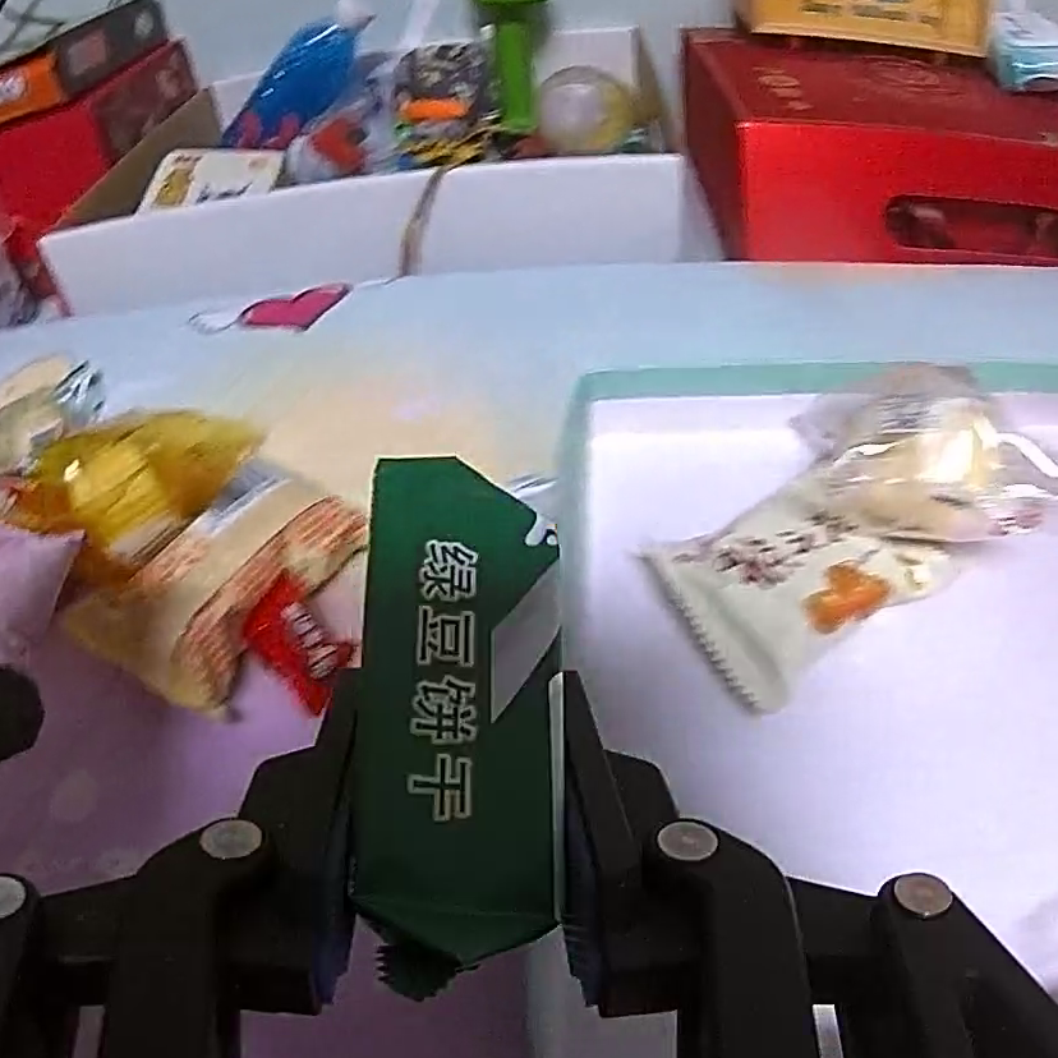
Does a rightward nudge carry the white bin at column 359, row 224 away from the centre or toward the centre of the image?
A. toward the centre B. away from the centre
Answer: A. toward the centre
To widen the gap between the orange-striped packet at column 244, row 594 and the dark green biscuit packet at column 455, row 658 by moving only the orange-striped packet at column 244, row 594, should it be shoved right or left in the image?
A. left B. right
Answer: A. left
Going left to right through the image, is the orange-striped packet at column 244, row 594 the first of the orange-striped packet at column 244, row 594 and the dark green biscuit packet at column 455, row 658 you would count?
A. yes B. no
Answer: A. yes
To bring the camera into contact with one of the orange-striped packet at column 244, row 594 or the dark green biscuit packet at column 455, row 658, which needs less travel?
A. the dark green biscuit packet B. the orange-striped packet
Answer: A. the dark green biscuit packet
